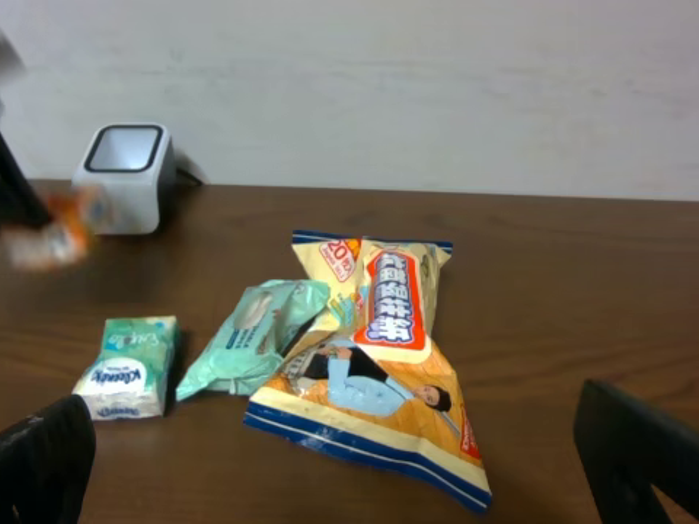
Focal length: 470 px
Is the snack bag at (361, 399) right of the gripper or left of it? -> Right, judging by the image.
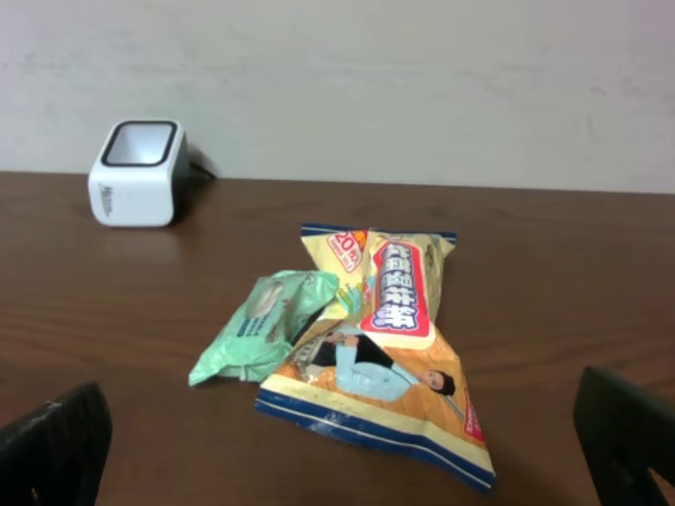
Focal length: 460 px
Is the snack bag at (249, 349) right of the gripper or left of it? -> Left, judging by the image.
